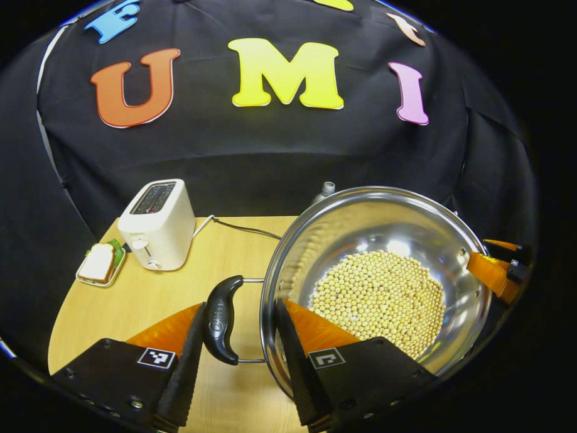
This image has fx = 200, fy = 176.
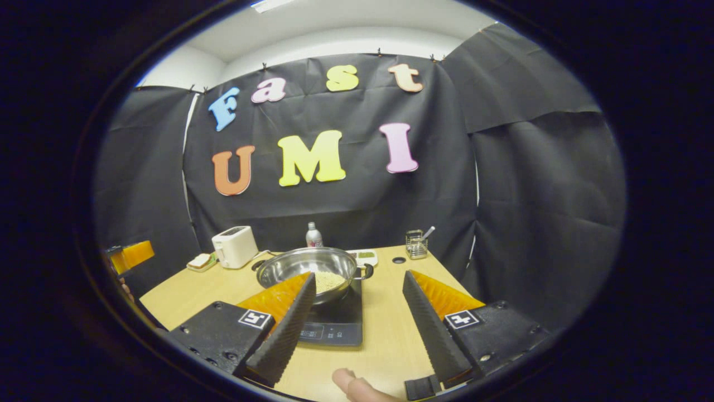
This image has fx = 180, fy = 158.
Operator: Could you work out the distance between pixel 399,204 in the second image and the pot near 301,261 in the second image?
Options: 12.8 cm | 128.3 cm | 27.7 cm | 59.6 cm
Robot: 59.6 cm
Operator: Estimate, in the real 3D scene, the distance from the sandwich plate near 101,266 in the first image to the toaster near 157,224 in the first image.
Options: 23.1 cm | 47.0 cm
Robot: 23.1 cm
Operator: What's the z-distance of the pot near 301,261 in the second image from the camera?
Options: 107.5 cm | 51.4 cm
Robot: 51.4 cm
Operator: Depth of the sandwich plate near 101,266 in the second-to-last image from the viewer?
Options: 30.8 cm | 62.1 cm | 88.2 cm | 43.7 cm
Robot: 30.8 cm
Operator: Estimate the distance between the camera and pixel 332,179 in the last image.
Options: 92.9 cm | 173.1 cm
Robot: 92.9 cm
